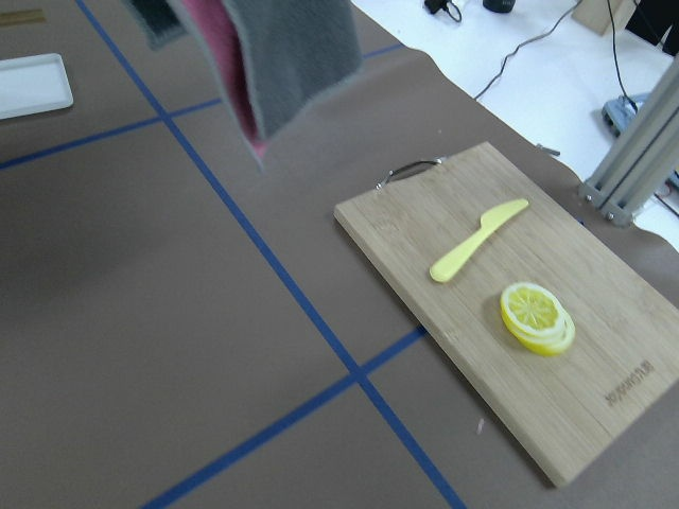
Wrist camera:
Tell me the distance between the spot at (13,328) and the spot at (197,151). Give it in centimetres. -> Roughly 26.8 cm in a straight line.
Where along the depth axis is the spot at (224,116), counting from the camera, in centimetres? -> Its depth is about 62.3 cm.
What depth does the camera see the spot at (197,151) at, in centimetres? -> It's roughly 57.8 cm from the lens.
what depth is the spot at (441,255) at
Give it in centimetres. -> Estimated at 50.5 cm.
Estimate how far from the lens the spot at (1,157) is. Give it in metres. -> Looks like 0.534 m.
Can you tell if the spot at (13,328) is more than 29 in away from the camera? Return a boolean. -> False
